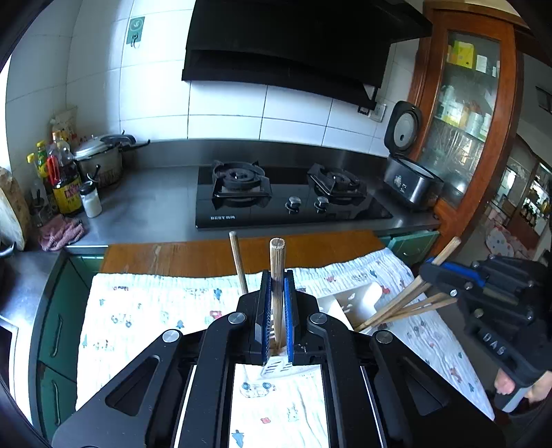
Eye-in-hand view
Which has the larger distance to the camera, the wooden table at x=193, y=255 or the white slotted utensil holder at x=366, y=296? the wooden table
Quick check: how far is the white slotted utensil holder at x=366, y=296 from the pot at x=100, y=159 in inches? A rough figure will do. about 35 inches
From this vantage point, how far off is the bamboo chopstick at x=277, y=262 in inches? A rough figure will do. about 4 inches
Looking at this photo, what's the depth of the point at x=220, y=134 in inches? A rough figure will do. about 34 inches
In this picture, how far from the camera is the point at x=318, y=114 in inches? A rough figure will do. about 36 inches
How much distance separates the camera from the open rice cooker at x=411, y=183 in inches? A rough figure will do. about 33 inches
